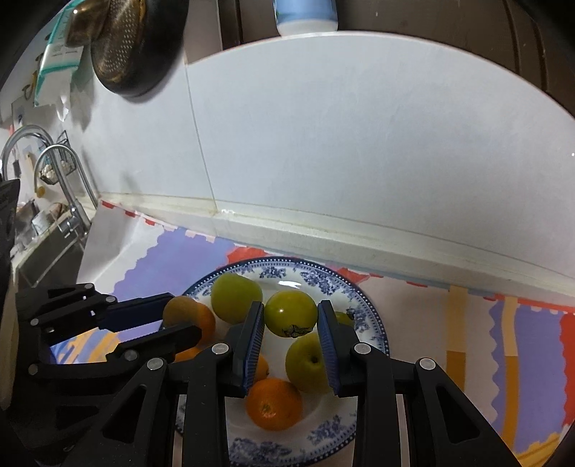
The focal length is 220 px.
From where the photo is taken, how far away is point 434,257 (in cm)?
19.7

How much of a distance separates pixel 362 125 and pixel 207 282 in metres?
0.22

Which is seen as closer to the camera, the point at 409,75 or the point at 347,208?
the point at 409,75

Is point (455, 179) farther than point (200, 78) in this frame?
No

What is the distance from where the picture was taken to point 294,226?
25.3 centimetres

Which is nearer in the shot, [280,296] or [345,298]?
[280,296]

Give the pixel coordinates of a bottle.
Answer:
[306, 18]

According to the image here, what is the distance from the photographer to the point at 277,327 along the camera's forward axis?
11.3cm

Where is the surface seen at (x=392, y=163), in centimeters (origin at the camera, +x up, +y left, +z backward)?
(7.3, -8.9, -16.9)

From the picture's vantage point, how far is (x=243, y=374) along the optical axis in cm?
6.9

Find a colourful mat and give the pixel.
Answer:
(484, 341)

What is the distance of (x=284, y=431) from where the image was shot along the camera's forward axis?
0.405 ft

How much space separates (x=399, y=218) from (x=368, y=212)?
33mm

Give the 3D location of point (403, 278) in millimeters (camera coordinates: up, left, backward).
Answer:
(-35, -123, -219)

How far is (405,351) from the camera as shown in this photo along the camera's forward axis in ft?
0.55

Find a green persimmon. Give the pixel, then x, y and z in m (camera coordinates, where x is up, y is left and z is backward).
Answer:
[290,316], at (-0.036, 0.000, -0.111)

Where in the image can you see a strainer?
[136, 47]

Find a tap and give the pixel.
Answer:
(64,184)

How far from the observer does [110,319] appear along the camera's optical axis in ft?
0.32

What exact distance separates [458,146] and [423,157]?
35 millimetres

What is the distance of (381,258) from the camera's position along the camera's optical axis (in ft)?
0.72

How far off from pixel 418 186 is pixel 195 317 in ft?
0.68
